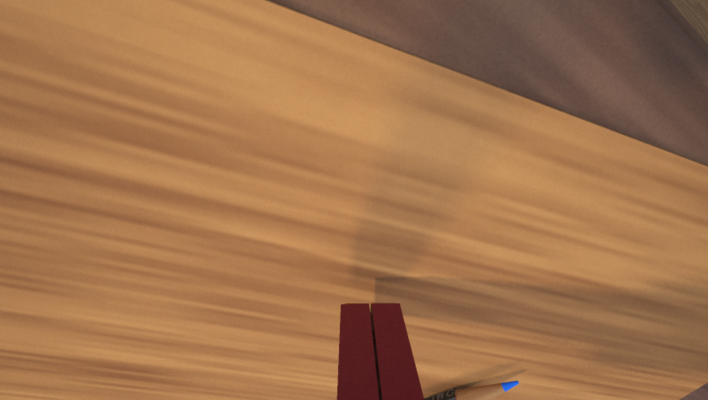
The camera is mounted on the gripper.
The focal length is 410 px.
Quick one: the spot at (x=689, y=396) nearer the lens than the spot at (x=444, y=199)?
No
Depth of the spot at (x=63, y=191) from the viewer? [cm]
8.8cm
What is the distance between the spot at (x=287, y=162) and the spot at (x=63, y=191), measured point to point? [cm]
4.8cm
Which one's further back, the spot at (x=523, y=387) or the spot at (x=207, y=71)?
The spot at (x=523, y=387)
